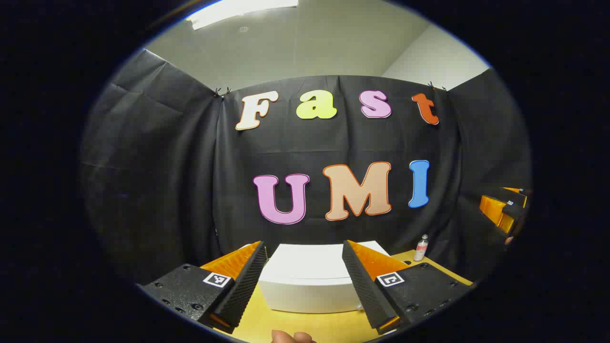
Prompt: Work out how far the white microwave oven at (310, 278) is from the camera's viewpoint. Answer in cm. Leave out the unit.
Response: 32.6

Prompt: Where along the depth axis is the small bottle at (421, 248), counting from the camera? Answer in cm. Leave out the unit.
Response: 51.0

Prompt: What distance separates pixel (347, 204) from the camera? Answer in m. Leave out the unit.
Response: 0.696

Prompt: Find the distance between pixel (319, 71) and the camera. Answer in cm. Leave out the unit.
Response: 169.6

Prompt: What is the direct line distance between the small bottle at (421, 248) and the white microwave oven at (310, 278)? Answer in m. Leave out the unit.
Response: 0.618

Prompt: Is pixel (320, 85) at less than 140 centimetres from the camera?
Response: yes

